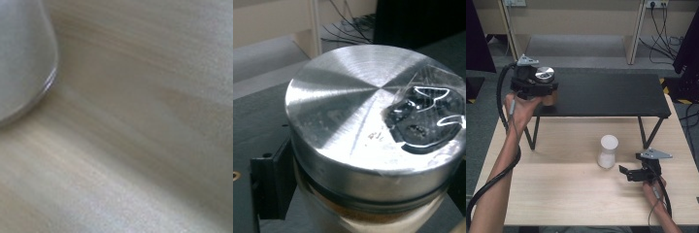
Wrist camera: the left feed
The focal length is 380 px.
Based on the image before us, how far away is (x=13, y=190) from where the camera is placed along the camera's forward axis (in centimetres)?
11.9

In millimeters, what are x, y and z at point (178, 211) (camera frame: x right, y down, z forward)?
(17, 27, 114)

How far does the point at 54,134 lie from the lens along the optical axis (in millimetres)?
131

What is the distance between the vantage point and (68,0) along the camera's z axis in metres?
0.176

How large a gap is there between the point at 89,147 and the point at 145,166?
0.019m

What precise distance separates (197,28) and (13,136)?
0.086 m

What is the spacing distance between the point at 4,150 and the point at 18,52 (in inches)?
1.40

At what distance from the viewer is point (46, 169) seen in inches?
4.85

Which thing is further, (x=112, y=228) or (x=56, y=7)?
(x=56, y=7)

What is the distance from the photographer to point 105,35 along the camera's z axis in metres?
0.160

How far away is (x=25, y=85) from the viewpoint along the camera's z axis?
0.405 ft

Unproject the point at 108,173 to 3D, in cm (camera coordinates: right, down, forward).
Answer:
(-0.3, 1.8, 12.2)

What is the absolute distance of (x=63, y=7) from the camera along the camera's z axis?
17.3cm

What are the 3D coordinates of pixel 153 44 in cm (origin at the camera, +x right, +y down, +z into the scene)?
(1.5, -2.9, 15.5)

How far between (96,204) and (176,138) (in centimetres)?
3.4

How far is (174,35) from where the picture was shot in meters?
0.157

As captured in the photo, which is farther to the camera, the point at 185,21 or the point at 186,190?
the point at 185,21

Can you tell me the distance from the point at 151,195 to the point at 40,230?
34 mm

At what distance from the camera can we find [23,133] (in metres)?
0.132
